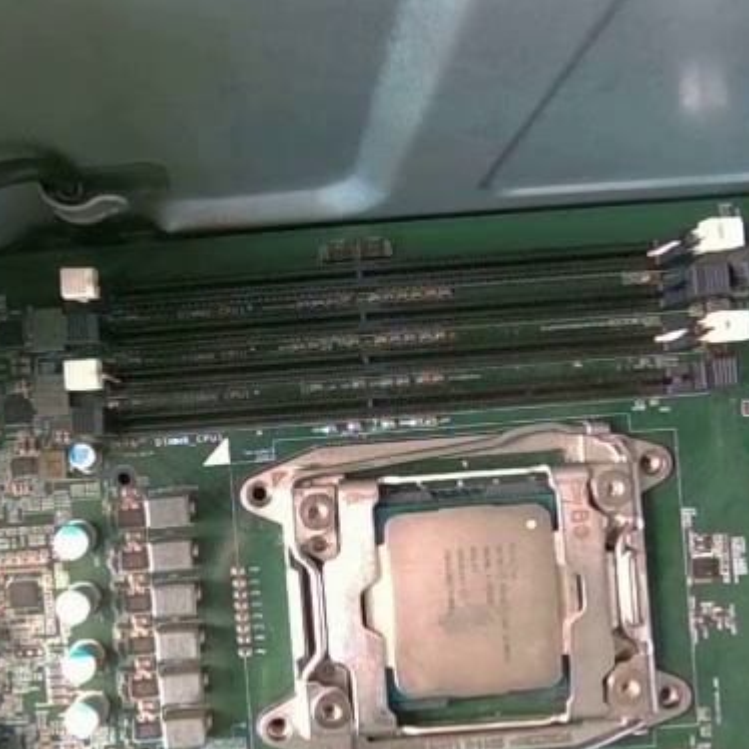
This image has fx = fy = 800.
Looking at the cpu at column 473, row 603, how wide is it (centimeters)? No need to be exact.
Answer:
It measures about 4 cm.
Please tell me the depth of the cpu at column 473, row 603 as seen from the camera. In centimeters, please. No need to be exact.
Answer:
Roughly 18 cm from the viewpoint.
